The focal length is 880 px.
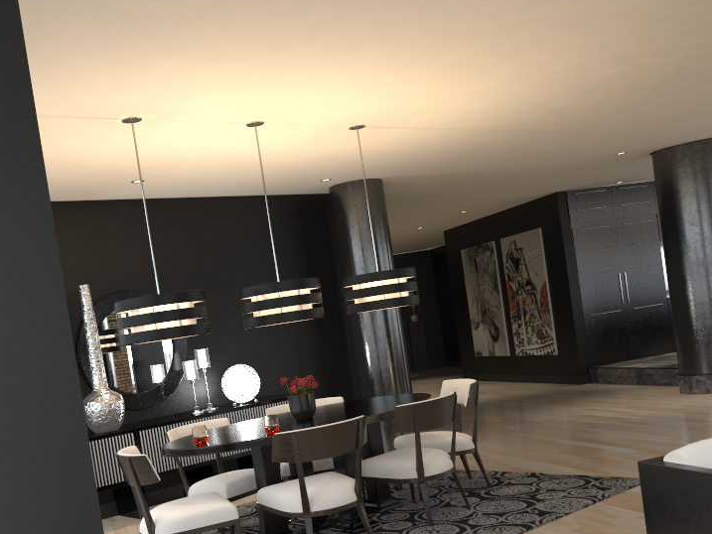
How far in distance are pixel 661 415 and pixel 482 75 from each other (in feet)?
15.2

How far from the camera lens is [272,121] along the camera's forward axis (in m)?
5.89

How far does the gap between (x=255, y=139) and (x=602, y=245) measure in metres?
7.76

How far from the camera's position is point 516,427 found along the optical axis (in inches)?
364

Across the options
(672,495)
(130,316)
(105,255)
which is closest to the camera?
(672,495)

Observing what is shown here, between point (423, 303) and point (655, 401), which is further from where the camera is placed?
point (423, 303)

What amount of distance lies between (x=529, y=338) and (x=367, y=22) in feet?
32.8

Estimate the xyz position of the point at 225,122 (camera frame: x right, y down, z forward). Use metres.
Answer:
(-0.84, -0.92, 5.71)

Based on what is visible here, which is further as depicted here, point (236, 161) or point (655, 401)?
point (655, 401)

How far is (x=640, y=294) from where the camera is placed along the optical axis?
510 inches

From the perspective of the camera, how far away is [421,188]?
10155mm

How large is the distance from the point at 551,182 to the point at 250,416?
18.6 feet

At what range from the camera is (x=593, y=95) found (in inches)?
265

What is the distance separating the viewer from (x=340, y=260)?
8990mm

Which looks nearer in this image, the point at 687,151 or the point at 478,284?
the point at 687,151

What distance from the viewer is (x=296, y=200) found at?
9110 millimetres

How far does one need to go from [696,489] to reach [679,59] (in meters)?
4.02

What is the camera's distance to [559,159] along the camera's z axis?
9647mm

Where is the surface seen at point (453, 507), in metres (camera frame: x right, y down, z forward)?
(0.66, 1.62, 5.82)

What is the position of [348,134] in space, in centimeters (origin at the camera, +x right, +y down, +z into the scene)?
(-7, -97, 667)

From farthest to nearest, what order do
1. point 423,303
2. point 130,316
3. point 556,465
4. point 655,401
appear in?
point 423,303, point 655,401, point 556,465, point 130,316

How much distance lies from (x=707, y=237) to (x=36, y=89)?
7.65 m

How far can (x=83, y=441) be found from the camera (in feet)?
6.22
